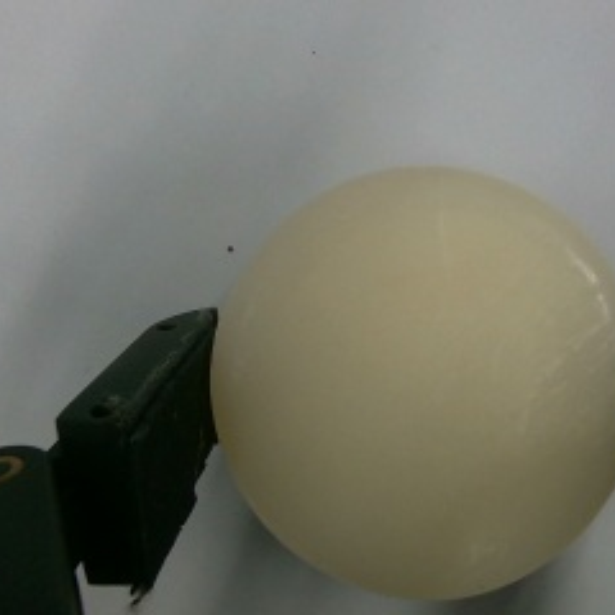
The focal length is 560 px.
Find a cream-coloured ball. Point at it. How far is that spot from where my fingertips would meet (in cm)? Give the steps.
Where the fingertips would meet: pixel (419, 344), depth ≈ 11.4 cm
Cream-coloured ball: pixel (429, 377), depth ≈ 7.2 cm
Forward = object depth − fingertip depth = 7.2 − 11.4 = -4.2 cm
Right of the fingertips ≈ -0.2 cm
Down from the fingertips ≈ 0.2 cm
Distance = √(forward² + right² + down²) = √((-4.2)² + (-0.2)² + 0.2²) = 4.2 cm
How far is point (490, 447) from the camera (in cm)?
7.3
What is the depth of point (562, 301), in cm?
7.5
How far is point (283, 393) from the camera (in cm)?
7.5
